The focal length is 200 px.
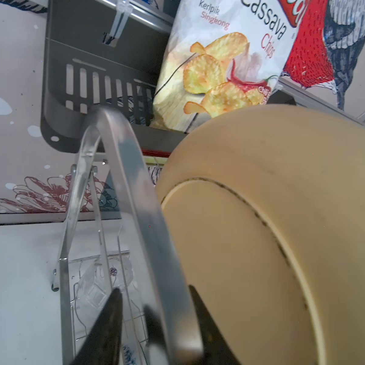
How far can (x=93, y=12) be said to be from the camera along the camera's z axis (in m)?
0.188

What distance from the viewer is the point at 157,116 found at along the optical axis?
223mm

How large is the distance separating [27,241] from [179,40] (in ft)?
1.447

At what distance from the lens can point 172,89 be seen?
0.727 feet

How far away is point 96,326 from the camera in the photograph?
0.222 ft

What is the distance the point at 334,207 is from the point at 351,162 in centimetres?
1.8

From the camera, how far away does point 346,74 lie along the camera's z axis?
50.8 cm

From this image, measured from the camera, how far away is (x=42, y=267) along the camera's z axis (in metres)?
0.375

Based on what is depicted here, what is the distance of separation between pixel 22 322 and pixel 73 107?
35.7 cm

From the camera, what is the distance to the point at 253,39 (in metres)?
0.229

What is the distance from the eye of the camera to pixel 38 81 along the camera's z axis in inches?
10.32

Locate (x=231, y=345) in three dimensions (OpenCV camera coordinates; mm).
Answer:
(27, 90, 128)

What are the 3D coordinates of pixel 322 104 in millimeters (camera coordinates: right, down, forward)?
(303, -162, 500)

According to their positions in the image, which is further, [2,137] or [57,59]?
[2,137]

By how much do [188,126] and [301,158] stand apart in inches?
5.55

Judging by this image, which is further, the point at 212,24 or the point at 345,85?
the point at 345,85

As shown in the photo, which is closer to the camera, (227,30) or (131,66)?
(227,30)
